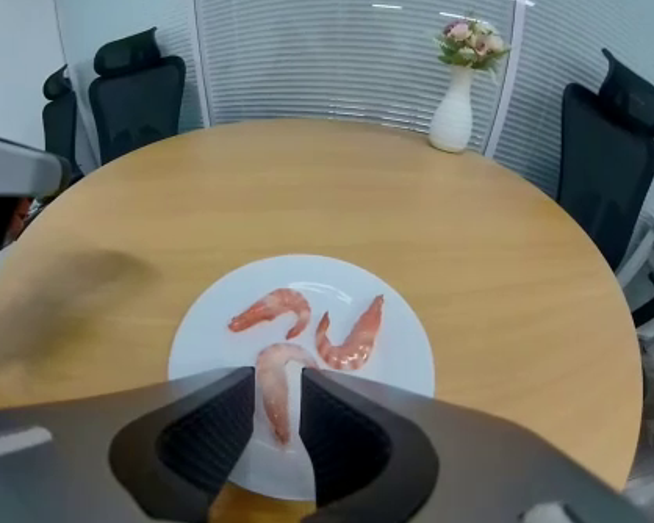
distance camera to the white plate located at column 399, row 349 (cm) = 13
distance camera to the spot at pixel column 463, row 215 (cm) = 29
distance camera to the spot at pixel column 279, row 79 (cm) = 71
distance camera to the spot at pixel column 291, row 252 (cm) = 20
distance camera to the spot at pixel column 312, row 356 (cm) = 13
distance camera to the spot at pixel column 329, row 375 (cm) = 10
